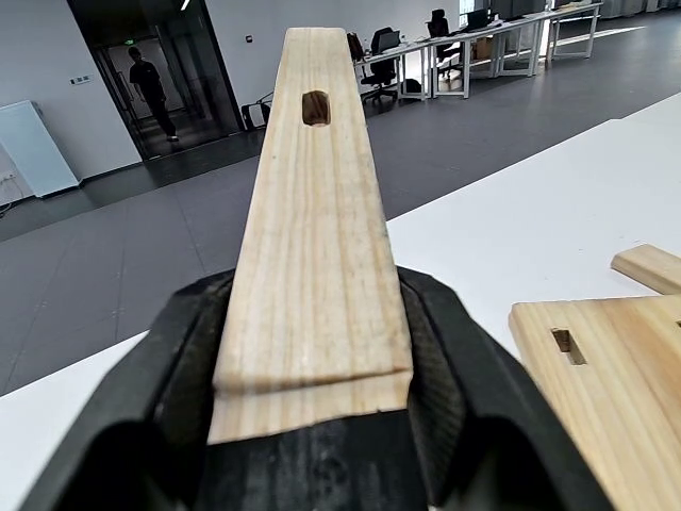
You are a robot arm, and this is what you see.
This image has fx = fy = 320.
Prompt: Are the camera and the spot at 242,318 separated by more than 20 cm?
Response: No

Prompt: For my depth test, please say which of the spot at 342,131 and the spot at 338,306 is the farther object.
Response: spot at 342,131

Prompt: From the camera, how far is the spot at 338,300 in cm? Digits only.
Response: 7.5

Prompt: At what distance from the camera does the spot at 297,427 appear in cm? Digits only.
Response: 6.0

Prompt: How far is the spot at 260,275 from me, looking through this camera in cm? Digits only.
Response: 8.0

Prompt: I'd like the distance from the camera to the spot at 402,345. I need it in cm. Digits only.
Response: 6.8

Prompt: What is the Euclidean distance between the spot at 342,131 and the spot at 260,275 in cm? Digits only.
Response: 6.3

